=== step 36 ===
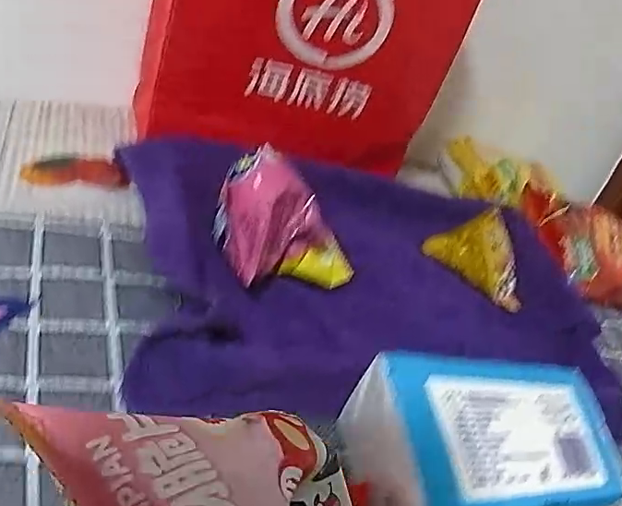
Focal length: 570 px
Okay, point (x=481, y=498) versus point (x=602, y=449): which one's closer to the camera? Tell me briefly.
That's point (x=481, y=498).
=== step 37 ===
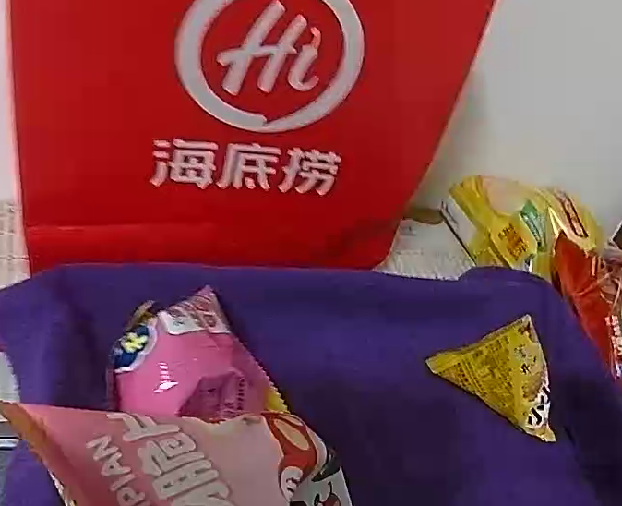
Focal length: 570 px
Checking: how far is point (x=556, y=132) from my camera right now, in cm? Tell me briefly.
It's 52.5 cm away.
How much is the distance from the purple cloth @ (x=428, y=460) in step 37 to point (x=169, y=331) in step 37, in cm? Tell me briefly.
Somewhere around 15.9 cm.
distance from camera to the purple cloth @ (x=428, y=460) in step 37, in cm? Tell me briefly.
28.1 cm, roughly.
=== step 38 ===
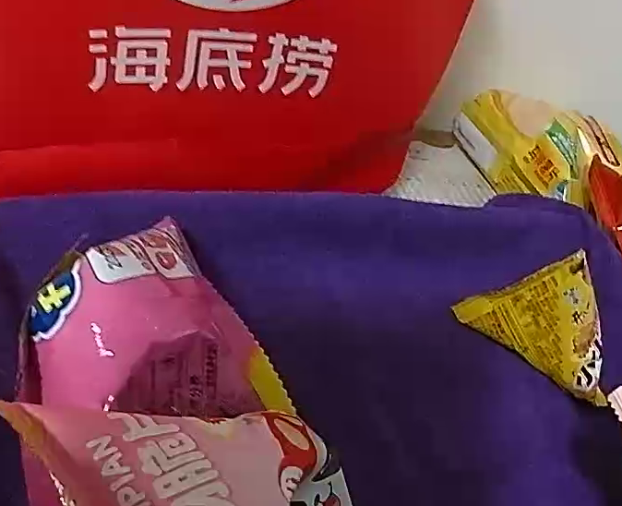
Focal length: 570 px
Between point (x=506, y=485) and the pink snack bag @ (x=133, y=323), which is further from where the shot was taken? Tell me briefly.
Point (x=506, y=485).
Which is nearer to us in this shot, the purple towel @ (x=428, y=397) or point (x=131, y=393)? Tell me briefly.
Point (x=131, y=393), by the look of it.
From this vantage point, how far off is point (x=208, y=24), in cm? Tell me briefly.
About 19.5 cm.
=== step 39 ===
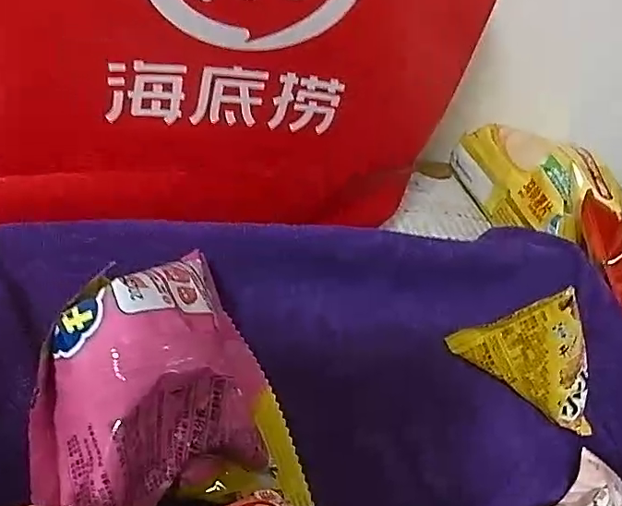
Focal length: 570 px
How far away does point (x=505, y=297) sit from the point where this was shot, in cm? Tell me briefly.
Roughly 30.6 cm from the viewpoint.
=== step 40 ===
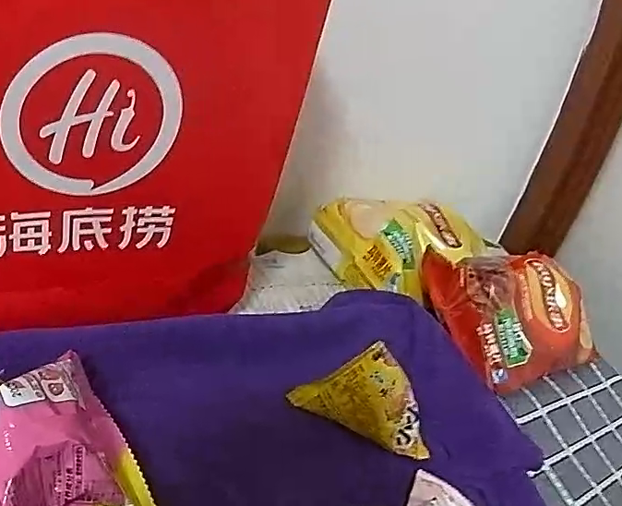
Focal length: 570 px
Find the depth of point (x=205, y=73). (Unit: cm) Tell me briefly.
About 25.4 cm.
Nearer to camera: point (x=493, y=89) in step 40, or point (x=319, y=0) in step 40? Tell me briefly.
Pretty sure it's point (x=319, y=0) in step 40.
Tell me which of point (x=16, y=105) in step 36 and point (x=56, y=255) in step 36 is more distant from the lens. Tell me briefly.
Point (x=16, y=105) in step 36 lies farther out.
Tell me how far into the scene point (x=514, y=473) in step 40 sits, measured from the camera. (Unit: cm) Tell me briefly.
31.3 cm.
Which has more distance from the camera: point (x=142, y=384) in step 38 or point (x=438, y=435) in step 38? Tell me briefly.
Point (x=438, y=435) in step 38 lies farther out.
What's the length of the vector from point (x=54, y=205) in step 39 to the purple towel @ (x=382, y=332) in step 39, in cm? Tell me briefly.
Approximately 15.9 cm.
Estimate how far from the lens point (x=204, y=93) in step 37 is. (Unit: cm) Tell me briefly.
24.8 cm from the camera.
